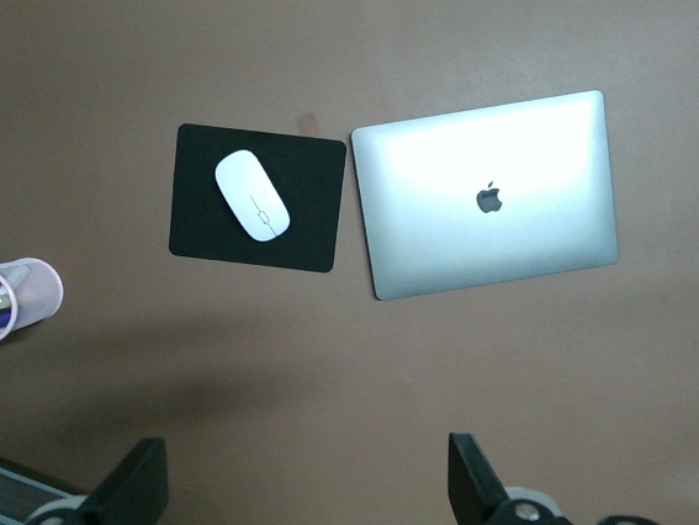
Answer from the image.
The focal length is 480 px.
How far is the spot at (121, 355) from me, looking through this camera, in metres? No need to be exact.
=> Looks like 0.61 m.
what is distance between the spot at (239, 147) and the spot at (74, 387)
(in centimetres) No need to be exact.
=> Just about 38 cm.
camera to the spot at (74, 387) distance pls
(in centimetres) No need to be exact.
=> Its depth is about 61 cm.
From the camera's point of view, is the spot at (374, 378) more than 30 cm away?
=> yes
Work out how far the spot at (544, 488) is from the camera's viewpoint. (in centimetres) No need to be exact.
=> Around 63 cm.
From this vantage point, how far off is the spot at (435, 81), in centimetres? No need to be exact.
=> The camera is 57 cm from the spot at (435, 81).
